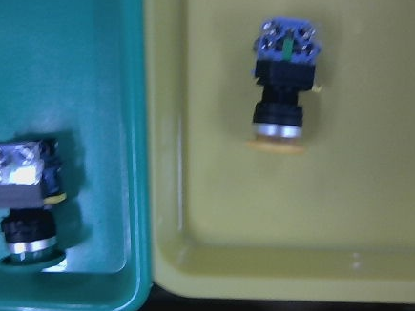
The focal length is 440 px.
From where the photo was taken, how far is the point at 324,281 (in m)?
0.263

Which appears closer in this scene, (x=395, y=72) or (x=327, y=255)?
(x=395, y=72)

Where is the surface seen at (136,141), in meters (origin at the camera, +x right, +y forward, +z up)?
(-0.040, 0.253, 0.008)

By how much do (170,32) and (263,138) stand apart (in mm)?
85

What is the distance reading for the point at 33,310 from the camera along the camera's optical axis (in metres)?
0.278

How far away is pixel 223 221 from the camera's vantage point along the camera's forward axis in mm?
285

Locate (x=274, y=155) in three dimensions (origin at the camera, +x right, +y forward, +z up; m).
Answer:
(0.042, 0.276, 0.000)

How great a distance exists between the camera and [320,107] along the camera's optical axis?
269 mm

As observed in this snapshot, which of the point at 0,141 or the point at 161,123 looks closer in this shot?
the point at 161,123

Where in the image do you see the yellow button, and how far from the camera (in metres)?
(284, 86), 0.235 metres

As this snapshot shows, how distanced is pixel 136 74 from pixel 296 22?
9.3cm

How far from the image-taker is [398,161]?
27.0cm

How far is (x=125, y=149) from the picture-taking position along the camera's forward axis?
0.255 m

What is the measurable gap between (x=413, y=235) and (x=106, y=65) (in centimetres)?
22.1

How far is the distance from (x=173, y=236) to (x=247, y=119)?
0.287ft

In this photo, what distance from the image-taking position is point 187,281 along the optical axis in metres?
0.267

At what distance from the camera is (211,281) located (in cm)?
26.7
